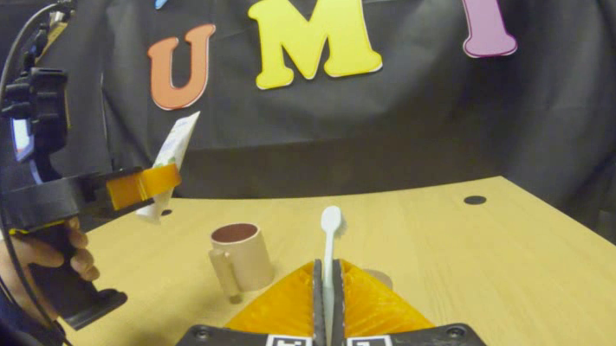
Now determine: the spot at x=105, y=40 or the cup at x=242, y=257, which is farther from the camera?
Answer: spot at x=105, y=40
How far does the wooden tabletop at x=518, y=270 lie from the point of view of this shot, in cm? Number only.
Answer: 29.0
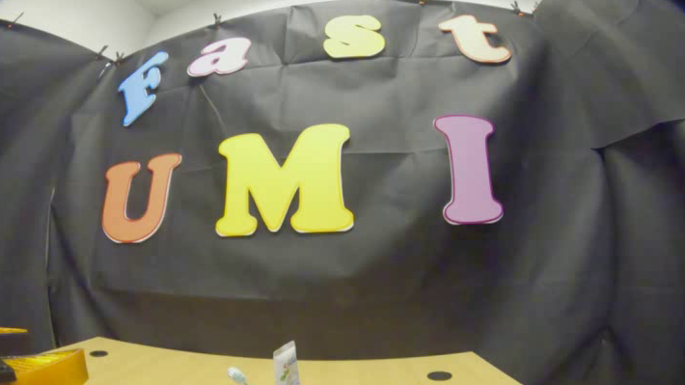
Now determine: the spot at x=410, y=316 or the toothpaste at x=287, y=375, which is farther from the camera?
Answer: spot at x=410, y=316
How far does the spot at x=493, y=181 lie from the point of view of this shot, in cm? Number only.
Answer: 69.6
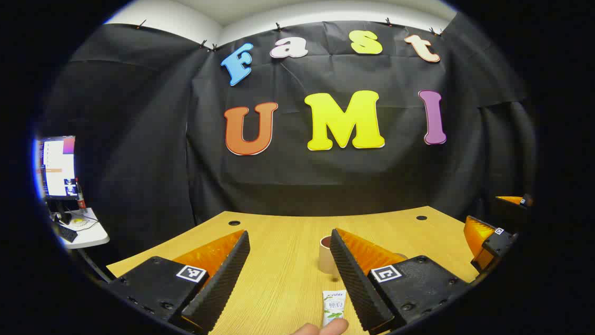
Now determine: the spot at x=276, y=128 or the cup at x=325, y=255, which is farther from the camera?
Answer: spot at x=276, y=128
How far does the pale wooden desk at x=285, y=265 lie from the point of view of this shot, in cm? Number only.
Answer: 35.8
